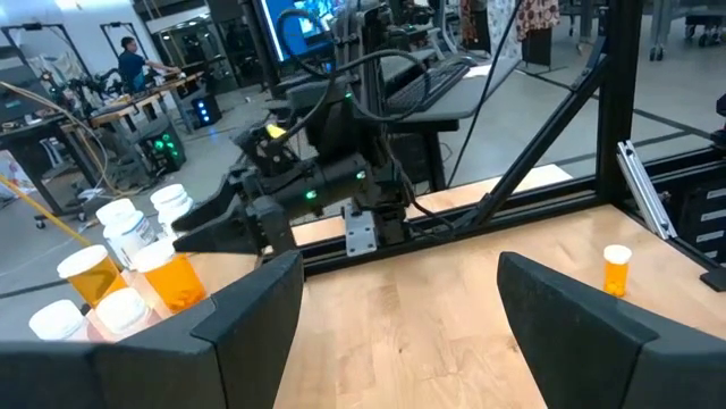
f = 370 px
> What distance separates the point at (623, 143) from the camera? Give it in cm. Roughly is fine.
~55 centimeters.
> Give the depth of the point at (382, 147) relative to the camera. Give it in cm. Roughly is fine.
~44 centimeters.
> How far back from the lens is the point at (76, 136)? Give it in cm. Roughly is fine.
~369 centimeters.
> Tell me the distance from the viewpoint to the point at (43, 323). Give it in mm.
~303 millimeters.
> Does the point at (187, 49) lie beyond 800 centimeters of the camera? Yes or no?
No.
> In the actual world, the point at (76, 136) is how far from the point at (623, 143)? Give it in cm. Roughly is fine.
~461 centimeters.
